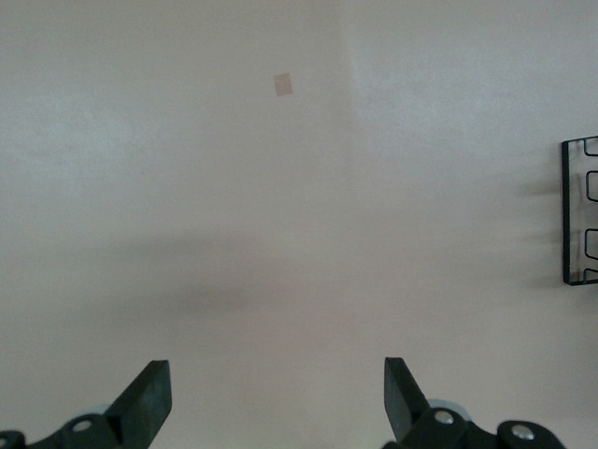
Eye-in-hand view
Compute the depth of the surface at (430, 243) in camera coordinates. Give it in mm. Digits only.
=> 566
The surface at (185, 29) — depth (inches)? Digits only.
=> 20.5
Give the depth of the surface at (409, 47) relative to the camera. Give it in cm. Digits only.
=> 51.9
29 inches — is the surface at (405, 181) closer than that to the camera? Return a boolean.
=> true
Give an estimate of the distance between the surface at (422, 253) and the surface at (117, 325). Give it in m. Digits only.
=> 0.513
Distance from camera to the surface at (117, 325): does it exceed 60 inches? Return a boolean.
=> false
